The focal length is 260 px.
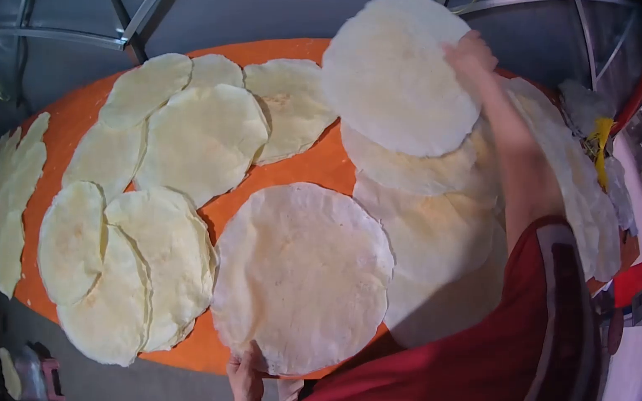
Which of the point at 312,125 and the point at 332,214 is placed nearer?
the point at 332,214

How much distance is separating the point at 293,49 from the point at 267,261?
0.672 m

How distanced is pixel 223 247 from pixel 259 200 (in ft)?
0.398

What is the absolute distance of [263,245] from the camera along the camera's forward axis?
1.558ft

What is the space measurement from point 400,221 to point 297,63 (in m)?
0.542

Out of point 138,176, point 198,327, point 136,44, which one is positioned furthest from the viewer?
point 136,44

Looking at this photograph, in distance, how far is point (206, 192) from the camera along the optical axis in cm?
51.6

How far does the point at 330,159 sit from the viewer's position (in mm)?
575

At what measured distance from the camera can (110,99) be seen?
0.614 meters

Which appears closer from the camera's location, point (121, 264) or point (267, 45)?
point (121, 264)

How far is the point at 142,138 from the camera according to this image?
22.13 inches

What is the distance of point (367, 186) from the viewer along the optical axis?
1.785 feet

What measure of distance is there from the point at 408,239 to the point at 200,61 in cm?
82.9

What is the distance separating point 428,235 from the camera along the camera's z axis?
0.497 metres

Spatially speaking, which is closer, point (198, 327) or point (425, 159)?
point (198, 327)

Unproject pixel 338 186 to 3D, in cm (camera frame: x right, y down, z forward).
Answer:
(3.7, -3.1, 54.4)

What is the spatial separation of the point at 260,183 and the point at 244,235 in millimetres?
124

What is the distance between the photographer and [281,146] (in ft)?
1.882

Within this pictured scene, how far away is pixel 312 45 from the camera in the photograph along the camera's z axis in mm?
756

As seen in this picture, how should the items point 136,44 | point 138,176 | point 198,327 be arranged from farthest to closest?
point 136,44 > point 138,176 > point 198,327

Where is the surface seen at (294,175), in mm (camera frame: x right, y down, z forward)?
(-58, -56, 561)

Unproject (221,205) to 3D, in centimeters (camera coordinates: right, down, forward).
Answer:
(-21.5, 1.0, 52.4)

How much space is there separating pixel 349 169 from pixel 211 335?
0.451 meters
